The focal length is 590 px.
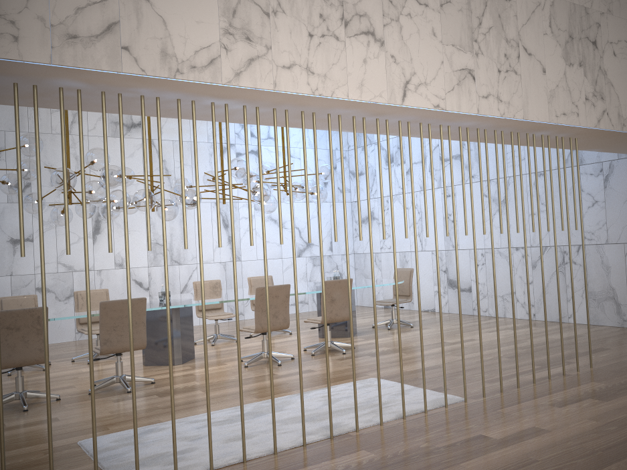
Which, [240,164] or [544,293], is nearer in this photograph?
[544,293]

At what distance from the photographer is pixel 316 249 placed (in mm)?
13684

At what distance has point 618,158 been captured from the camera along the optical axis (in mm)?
8748

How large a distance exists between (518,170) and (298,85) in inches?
282

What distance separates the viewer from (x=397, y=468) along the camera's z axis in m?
3.77

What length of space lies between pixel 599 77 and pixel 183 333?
19.2 feet

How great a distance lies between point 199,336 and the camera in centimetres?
1041

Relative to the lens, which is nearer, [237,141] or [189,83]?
[189,83]

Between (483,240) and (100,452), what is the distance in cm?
821

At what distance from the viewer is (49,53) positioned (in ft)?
10.6

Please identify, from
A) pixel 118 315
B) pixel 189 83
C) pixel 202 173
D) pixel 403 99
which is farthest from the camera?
pixel 202 173

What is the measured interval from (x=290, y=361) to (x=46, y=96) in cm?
474

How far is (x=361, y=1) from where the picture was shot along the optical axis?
4.43 meters

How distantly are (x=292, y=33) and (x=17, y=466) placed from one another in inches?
142

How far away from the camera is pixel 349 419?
4.81 metres

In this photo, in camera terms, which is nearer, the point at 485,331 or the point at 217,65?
the point at 217,65

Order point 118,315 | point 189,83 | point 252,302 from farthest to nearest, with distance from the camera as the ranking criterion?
point 252,302 → point 118,315 → point 189,83

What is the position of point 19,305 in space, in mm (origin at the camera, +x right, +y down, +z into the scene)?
(-4099, 989, 8329)

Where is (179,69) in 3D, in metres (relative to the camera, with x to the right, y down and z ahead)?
(-0.82, -1.01, 3.62)

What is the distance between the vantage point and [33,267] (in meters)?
10.4

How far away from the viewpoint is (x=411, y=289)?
33.5 feet

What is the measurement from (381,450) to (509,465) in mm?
861

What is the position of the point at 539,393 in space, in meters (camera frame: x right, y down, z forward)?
(2.05, 1.44, 5.36)
